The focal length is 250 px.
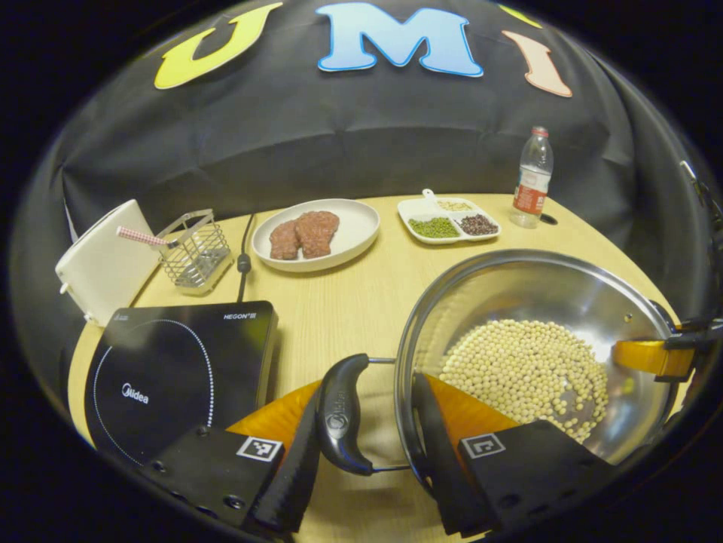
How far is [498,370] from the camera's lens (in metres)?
0.171

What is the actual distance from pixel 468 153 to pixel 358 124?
0.263 m

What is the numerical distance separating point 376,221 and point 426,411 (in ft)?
1.129

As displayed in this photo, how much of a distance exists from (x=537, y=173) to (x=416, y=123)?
0.909 ft

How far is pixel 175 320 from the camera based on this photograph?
0.194 m

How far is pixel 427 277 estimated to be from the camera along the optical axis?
0.306m

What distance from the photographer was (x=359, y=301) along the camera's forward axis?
283 mm

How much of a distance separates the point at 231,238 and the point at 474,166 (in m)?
0.586

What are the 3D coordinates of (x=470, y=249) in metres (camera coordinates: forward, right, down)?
(0.348, 0.170, -0.040)

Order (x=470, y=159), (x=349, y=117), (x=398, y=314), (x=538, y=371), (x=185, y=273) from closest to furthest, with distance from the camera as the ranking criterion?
(x=538, y=371)
(x=398, y=314)
(x=185, y=273)
(x=349, y=117)
(x=470, y=159)

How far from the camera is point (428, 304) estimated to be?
16.2 cm

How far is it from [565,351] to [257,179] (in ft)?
2.096

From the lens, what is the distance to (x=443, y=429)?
0.254 feet

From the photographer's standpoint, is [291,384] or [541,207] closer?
[291,384]

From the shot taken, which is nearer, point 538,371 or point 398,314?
point 538,371

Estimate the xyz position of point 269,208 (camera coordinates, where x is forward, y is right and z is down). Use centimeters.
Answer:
(53.7, -22.5, -17.3)

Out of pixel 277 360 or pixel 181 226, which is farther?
pixel 181 226

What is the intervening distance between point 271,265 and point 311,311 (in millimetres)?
107

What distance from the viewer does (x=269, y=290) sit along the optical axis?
31.4cm

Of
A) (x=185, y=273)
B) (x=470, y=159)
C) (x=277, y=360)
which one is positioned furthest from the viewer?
(x=470, y=159)

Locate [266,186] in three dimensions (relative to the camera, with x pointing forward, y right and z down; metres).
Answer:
(0.498, -0.221, -0.223)

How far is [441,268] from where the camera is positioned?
31.8cm

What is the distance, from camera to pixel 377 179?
1.671ft
